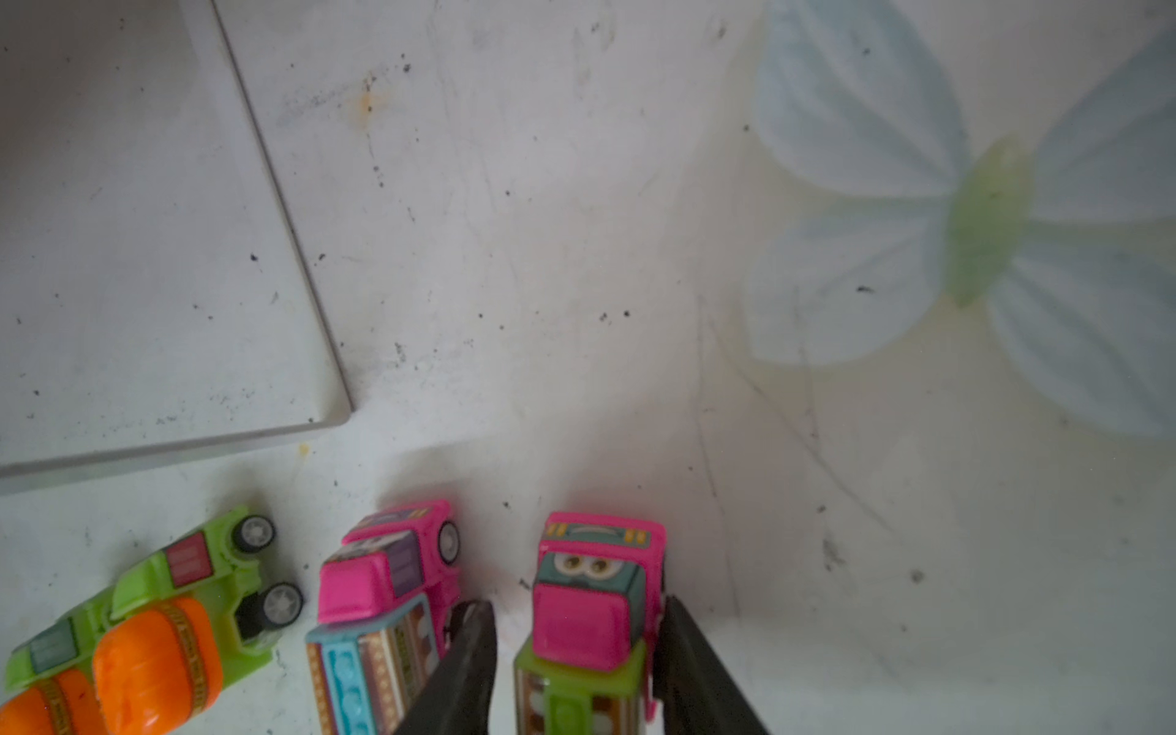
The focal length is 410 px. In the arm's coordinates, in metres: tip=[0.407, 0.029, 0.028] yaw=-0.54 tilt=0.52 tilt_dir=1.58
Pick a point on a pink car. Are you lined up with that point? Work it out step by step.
Pink car: pixel (394, 560)
Spot straight below the gripper: (572, 624)
Error right in the picture: about -0.042 m
Error up in the picture: about 0.012 m
Picture right, in the arm's axes = (cos(yaw), sin(yaw)) = (cos(-0.54), sin(-0.54)) = (0.858, -0.514)
Picture up, in the arm's axes = (-sin(yaw), cos(yaw)) = (0.514, 0.858)
Move = error right * picture right + error up * picture up = -0.042 * (0.858, -0.514) + 0.012 * (0.514, 0.858) = (-0.030, 0.032) m
Target = tip + move = (0.407, 0.029) + (-0.030, 0.032) = (0.377, 0.061) m
Distance to move = sqrt((-0.030)^2 + 0.032^2) = 0.044 m
Lined up (within 0.02 m)? 0.044 >= 0.02, so no
